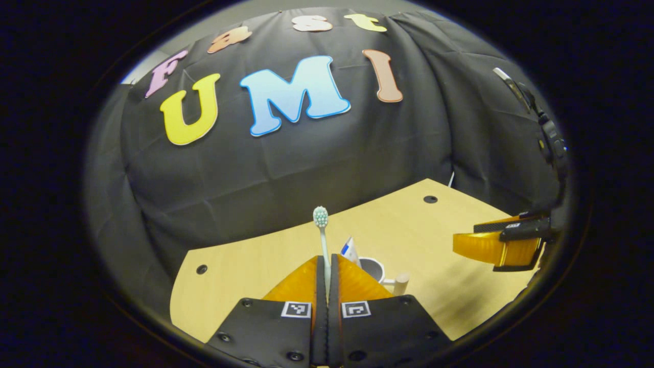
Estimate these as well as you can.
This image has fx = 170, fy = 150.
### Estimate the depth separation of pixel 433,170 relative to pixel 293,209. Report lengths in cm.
Just about 13.7 centimeters.

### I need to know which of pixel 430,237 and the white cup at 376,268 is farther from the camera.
That's pixel 430,237.

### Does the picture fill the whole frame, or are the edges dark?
The edges are dark, with the wide-angle view showing as a rounded area in the middle.

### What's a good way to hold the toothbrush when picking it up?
By the handle, not the bristles.

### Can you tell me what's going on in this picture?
A black and orange gripper holds a toothbrush upright over a light wooden table, with a cup behind it, a second orange gripper on the right, and colourful letters on a black curtain.

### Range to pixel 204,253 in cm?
Pixel 204,253 sits about 48.2 centimeters away.

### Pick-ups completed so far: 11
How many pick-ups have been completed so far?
So far, 11 pick-ups have been completed.

